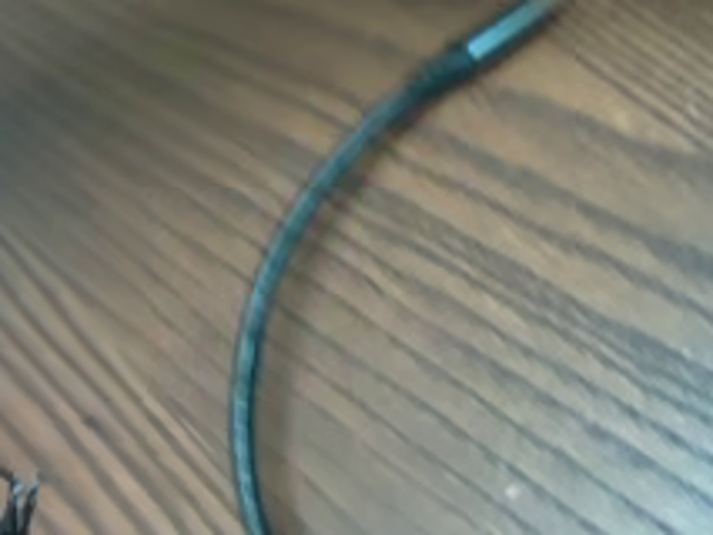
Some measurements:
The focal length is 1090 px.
Question: From where this photo was taken, how far away is the point at (262, 148) in inches?
Answer: 10.7 inches

Question: Estimate how far from the lens the point at (98, 249) is. [inches]
Answer: 11.1 inches

Question: the camera and the point at (182, 175) less than 20 inches apart? Write 1 for yes and 0 for no.
Answer: 1

Question: How far are the point at (219, 366) and the point at (98, 249) from each other in inches?
Answer: 1.9 inches

